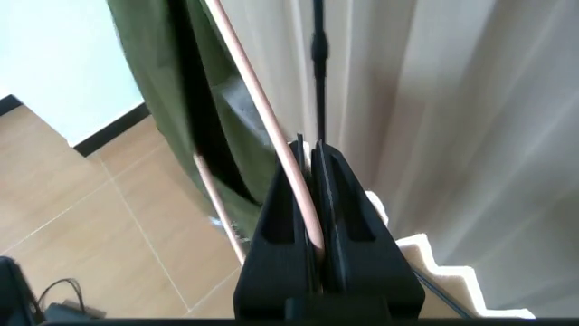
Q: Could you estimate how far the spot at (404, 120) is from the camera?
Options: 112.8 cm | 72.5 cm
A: 72.5 cm
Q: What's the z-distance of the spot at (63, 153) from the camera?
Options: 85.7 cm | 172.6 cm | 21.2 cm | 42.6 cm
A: 172.6 cm
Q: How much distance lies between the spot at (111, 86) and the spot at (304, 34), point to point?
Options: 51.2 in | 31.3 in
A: 51.2 in
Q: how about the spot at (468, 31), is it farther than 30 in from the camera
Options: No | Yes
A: No
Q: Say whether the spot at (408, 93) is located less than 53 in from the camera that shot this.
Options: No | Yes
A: Yes
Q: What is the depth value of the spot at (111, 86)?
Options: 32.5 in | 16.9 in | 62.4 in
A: 62.4 in
